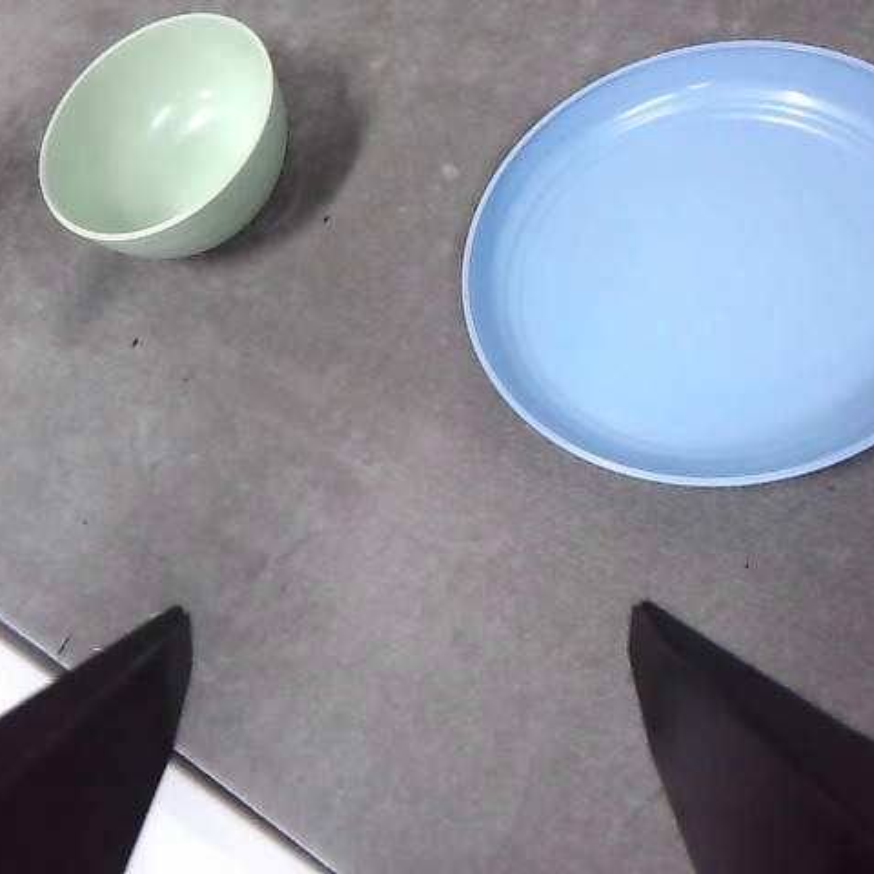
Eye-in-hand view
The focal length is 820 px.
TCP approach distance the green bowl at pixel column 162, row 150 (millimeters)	389
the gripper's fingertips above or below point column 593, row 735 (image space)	above
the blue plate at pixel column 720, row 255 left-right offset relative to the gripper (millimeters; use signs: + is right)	+131
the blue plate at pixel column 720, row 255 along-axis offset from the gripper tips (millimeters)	247
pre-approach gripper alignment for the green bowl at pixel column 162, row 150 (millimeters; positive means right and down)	(-140, -53)
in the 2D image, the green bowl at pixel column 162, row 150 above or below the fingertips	above
